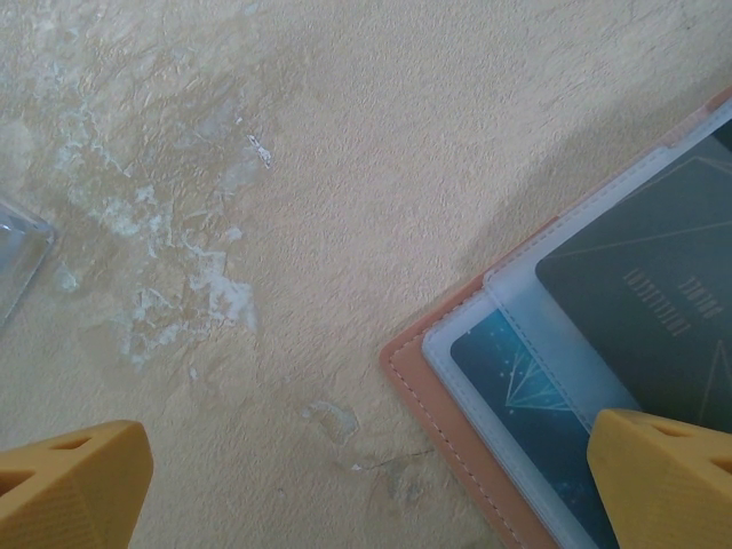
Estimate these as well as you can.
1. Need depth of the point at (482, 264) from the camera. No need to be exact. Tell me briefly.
114 mm or so.
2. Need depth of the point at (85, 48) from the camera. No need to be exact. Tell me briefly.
146 mm or so.
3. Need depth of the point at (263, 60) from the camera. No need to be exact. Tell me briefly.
134 mm or so.
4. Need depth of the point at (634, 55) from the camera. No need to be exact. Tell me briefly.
116 mm or so.
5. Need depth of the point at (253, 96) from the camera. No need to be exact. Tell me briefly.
133 mm or so.
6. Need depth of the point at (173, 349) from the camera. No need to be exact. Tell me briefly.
125 mm or so.
